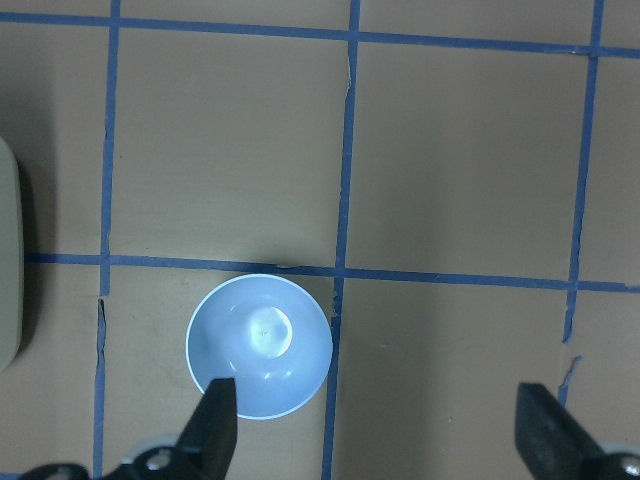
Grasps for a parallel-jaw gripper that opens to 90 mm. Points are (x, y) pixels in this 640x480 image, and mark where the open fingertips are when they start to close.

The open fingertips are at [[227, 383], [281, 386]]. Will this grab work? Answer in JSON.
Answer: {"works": false, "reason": "too_narrow"}

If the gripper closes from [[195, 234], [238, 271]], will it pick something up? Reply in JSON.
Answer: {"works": false, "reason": "finger_hits_object"}

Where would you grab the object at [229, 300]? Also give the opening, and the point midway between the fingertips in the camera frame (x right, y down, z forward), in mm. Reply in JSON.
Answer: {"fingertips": [[270, 334], [333, 307]], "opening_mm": 68, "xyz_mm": [-20, 79, 462]}

